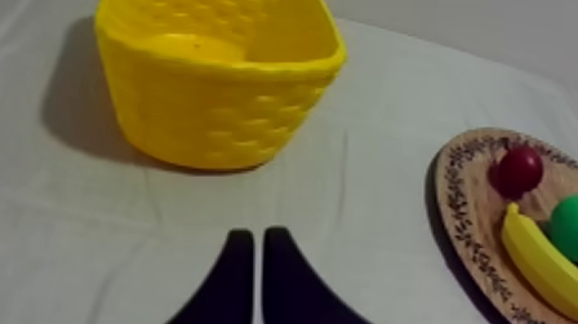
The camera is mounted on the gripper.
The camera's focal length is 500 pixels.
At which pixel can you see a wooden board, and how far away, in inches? (x=468, y=216), 17.5 inches
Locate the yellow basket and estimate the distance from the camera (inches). (x=207, y=119), 13.9 inches
